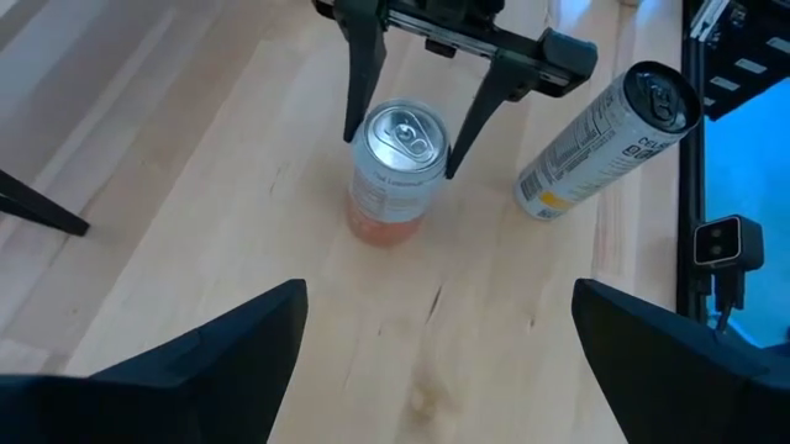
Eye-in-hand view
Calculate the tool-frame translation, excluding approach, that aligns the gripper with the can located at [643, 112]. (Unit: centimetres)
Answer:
Shift 14.2cm right and 3.8cm up.
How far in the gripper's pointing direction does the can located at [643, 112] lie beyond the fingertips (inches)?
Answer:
The can located at [643, 112] is 6.3in ahead.
